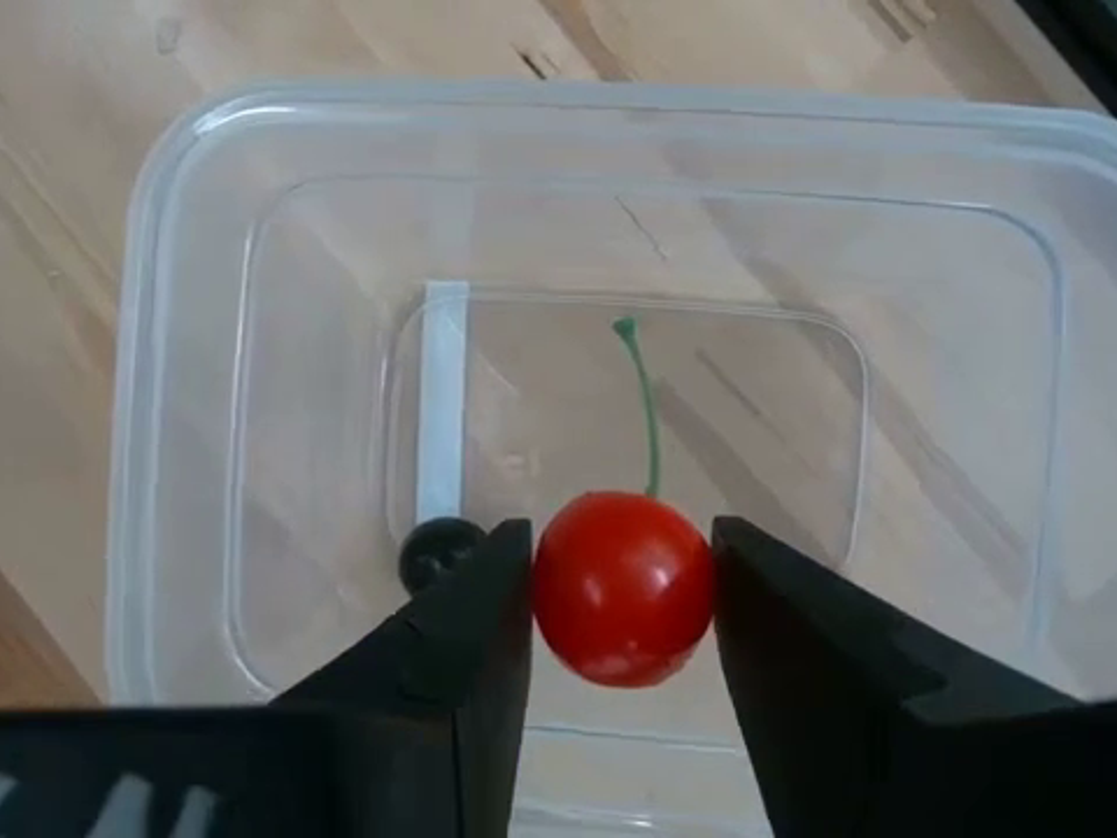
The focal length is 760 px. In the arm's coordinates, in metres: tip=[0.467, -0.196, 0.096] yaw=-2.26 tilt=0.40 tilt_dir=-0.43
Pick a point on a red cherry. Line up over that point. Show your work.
Red cherry: pixel (620, 578)
Spot straight below the gripper: (632, 550)
Error right in the image ≈ -0.002 m
Error up in the image ≈ -0.001 m
Image right, in the arm's axes = (cos(yaw), sin(yaw)) = (cos(-2.26), sin(-2.26)) = (-0.636, -0.772)
Image up, in the arm's axes = (-sin(yaw), cos(yaw)) = (0.772, -0.636)
Move = error right * image right + error up * image up = -0.002 * (-0.636, -0.772) + (-0.001) * (0.772, -0.636) = (0.001, 0.002) m
New position = tip + move = (0.467, -0.196) + (0.001, 0.002) = (0.468, -0.194) m
Distance to move = sqrt(0.001^2 + 0.002^2) = 0.002 m
Lined up before the move (within 0.02 m)? 0.002 < 0.02, so yes
